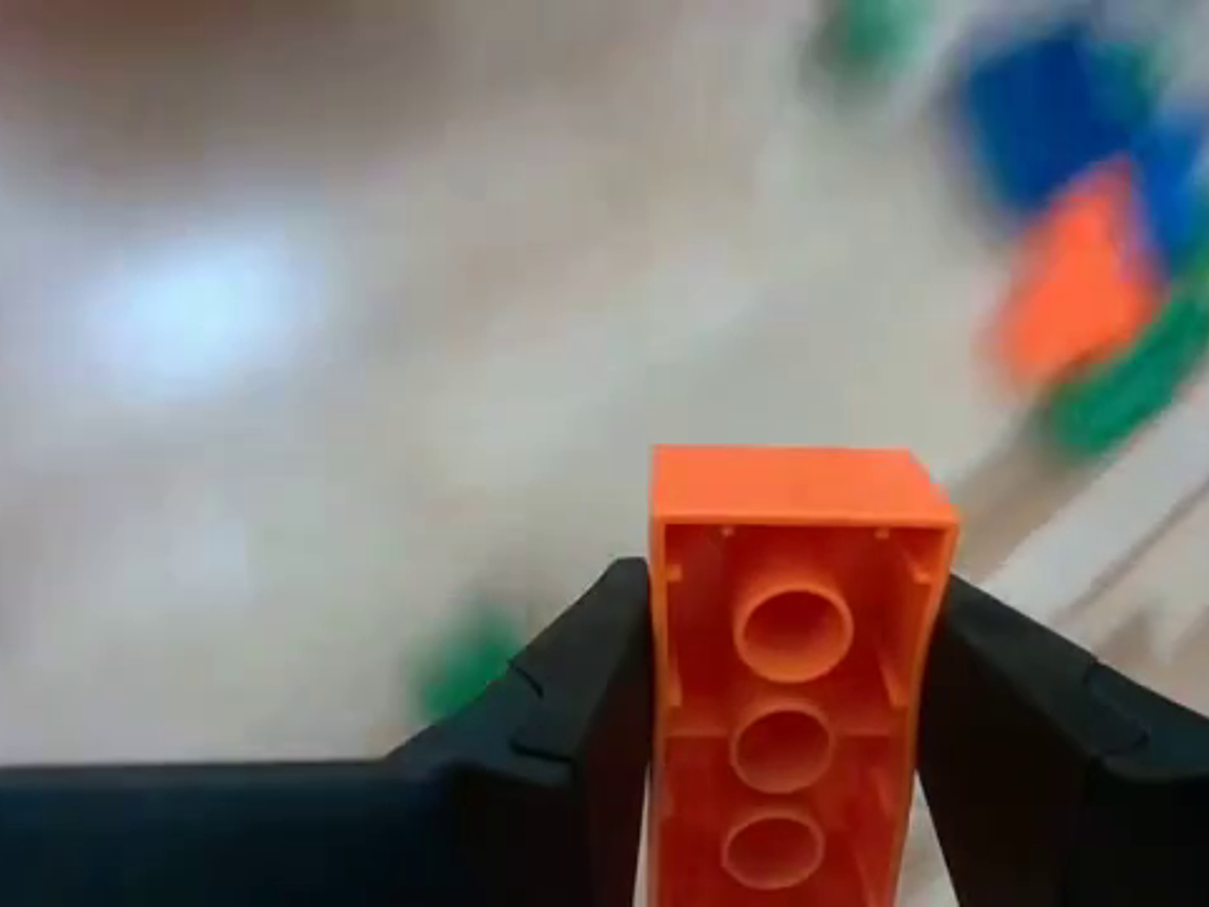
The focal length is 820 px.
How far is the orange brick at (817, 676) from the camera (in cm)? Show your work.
Actual span ≈ 2.9 cm
Opposite edges: (656, 676), (920, 676)
Span in the image = 920 - 656 = 264 px
Depth = focal length × actual span / span in the image = 820 × 2.9 / 264 = 9.0 cm
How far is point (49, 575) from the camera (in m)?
0.207
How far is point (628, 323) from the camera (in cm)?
26.6
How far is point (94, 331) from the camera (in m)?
0.211
